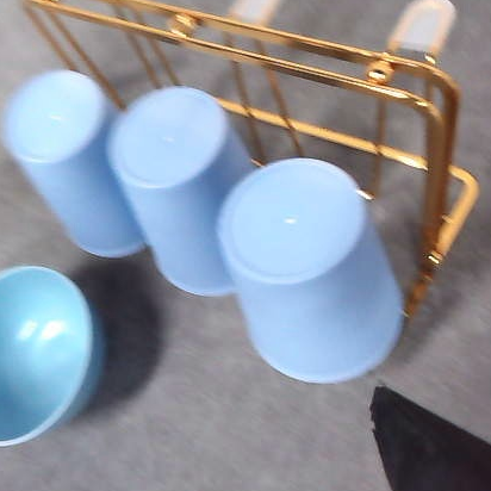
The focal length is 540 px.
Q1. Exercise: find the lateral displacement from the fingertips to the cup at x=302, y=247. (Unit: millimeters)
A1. My estimate is 48 millimeters to the right.

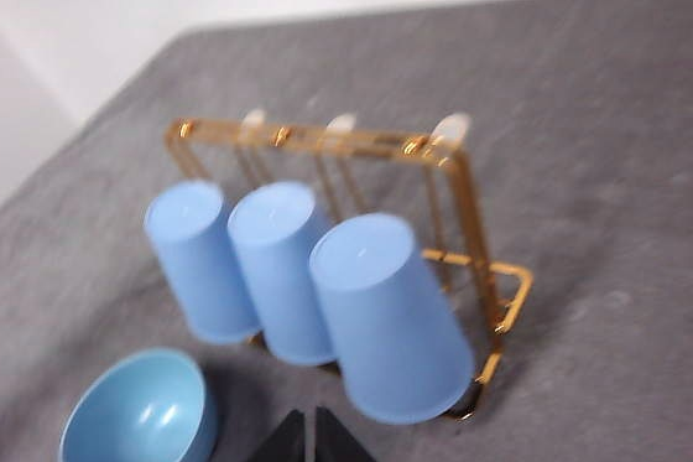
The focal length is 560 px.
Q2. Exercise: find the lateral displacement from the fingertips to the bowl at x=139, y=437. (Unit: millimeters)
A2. My estimate is 134 millimeters to the left.

